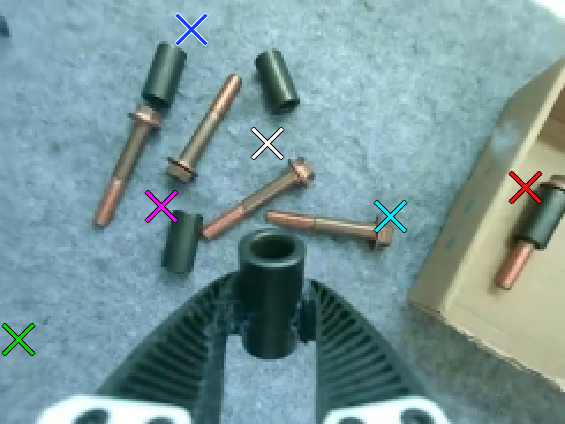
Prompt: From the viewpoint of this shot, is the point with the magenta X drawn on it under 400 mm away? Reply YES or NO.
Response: YES

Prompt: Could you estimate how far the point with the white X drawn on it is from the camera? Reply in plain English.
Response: I'd say 248 mm.

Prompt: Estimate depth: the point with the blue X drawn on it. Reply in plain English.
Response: Approximately 255 mm.

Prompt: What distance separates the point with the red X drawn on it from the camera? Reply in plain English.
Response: It's roughly 248 mm from the lens.

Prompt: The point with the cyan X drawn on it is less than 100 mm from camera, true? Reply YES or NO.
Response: NO

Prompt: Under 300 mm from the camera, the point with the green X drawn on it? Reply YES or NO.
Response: YES

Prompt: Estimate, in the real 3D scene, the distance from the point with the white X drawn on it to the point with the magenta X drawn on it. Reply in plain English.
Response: Close to 75 mm.

